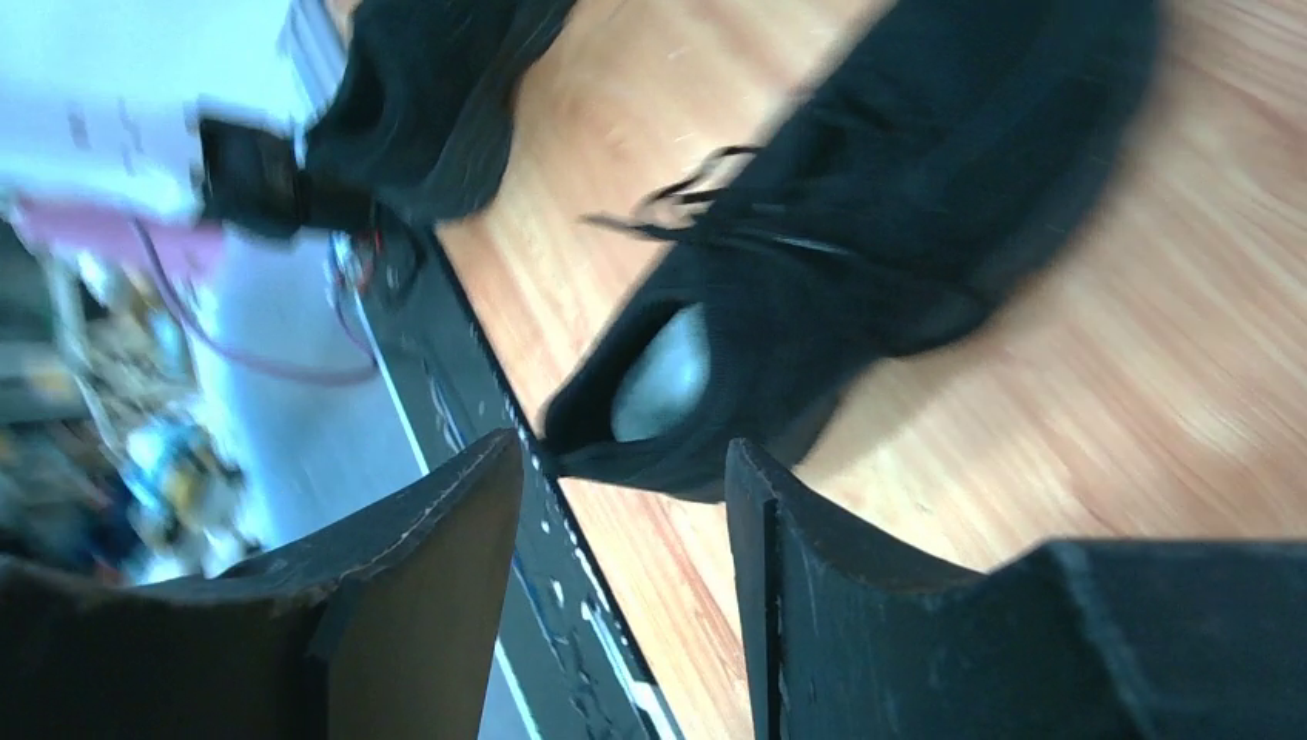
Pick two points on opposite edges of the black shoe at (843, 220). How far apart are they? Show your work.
Physical size ≈ 9.8 cm
Edges: (776, 134), (939, 344)
Size in pixels = √((939 - 776)² + (344 - 134)²) = 266 px
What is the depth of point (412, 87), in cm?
39.9
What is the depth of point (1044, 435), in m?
0.250
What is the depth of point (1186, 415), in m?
0.222
